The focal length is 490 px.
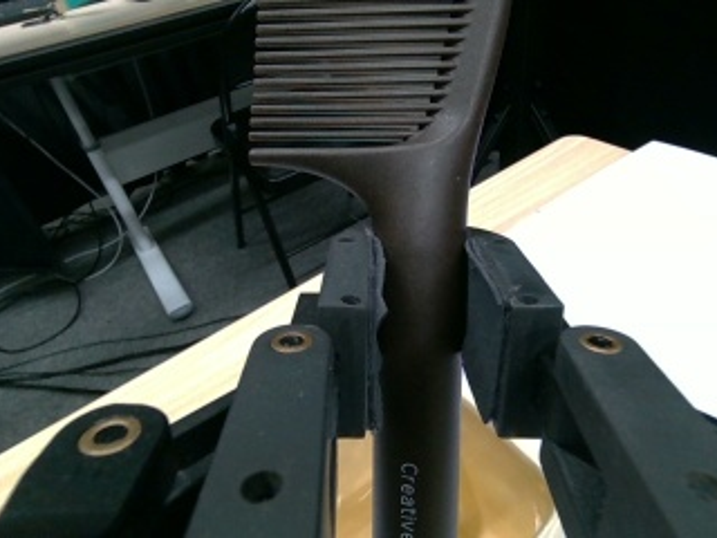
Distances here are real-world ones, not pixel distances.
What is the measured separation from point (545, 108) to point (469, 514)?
1435 mm

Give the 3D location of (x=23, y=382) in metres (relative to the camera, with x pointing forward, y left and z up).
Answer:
(1.263, 0.840, -0.285)

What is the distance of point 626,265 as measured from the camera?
0.37m

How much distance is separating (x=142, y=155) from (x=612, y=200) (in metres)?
1.36

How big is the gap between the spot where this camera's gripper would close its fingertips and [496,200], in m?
0.41

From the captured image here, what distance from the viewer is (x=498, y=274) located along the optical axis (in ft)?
0.28

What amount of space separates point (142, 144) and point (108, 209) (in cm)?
41.3

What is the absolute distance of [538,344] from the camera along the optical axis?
0.250ft

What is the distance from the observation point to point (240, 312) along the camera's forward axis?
133.4 centimetres

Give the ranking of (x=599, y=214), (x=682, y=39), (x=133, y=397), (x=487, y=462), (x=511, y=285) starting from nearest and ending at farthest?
(x=511, y=285), (x=487, y=462), (x=133, y=397), (x=599, y=214), (x=682, y=39)

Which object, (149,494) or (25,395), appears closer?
(149,494)

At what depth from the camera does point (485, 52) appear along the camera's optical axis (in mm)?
93

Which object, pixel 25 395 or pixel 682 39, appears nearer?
pixel 682 39

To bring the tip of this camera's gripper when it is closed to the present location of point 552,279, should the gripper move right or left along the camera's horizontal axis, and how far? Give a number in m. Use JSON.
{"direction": "right", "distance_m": 0.135}

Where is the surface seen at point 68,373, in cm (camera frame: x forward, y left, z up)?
(126.2, 72.9, -26.3)

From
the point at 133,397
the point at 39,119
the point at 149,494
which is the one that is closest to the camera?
the point at 149,494

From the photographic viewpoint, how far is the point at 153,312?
1383mm

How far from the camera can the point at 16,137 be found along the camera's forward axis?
1478 mm

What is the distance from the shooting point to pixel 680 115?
40.09 inches

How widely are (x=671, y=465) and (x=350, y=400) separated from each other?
0.05m

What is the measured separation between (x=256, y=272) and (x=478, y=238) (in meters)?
1.39

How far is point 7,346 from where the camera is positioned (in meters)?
1.37

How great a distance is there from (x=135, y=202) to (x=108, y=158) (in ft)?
1.19

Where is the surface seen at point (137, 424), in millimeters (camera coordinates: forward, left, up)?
(62, 27, -19)

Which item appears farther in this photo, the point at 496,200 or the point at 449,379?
the point at 496,200

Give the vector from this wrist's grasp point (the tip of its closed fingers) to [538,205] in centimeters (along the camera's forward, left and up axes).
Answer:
(36.3, -16.4, 6.5)

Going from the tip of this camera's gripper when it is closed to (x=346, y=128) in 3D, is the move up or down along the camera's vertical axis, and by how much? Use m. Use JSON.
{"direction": "up", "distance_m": 0.030}
